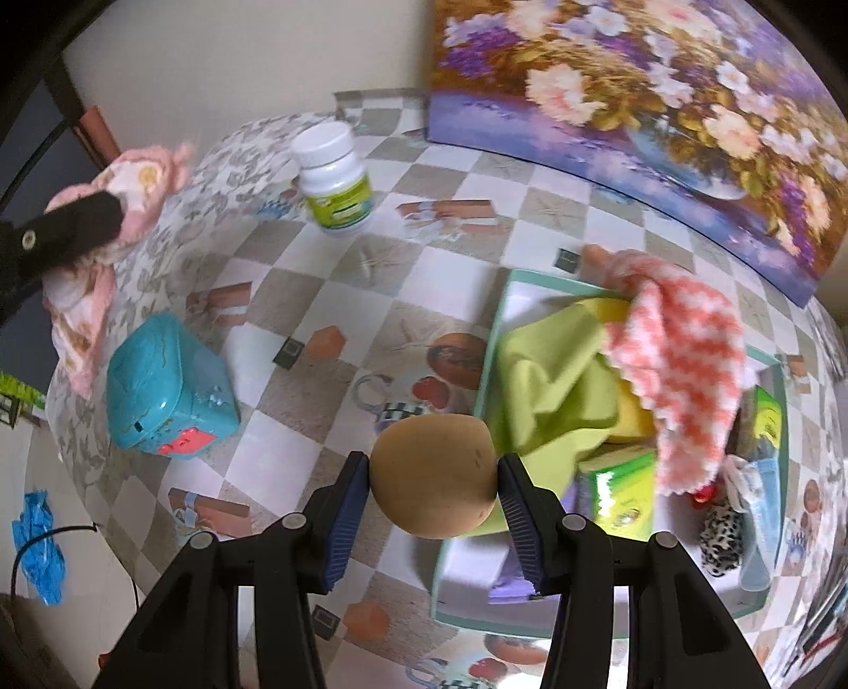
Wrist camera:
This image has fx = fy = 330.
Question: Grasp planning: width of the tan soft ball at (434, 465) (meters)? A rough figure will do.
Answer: Around 0.05 m across.

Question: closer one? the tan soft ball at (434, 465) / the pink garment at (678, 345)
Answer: The tan soft ball is closer to the camera.

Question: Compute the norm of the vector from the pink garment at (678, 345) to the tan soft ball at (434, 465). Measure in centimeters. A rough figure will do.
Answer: Roughly 17 cm in a straight line.

